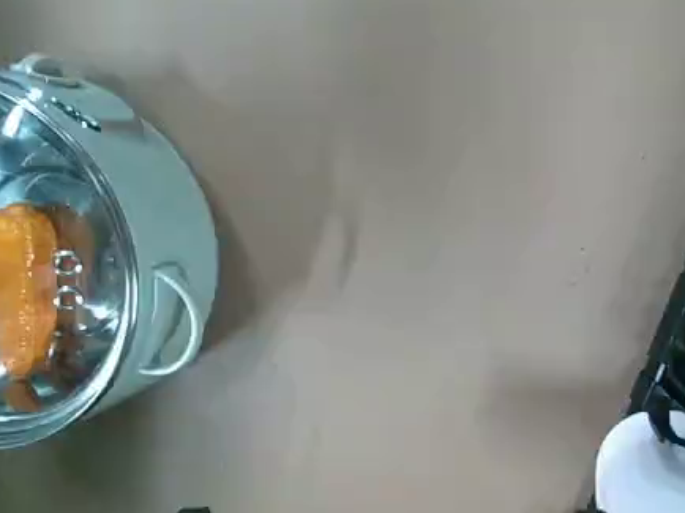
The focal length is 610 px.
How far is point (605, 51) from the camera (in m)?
0.45
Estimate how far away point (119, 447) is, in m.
0.55
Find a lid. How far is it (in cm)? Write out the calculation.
Location: (27, 242)
Opposite edges: (29, 93), (29, 441)
Span in pixels = 441 − 93 = 348 px
Physical span ≈ 22.5 cm
Depth = focal length × physical span / span in pixels = 610 × 22.5 / 348 = 39.4 cm
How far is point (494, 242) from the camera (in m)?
0.48
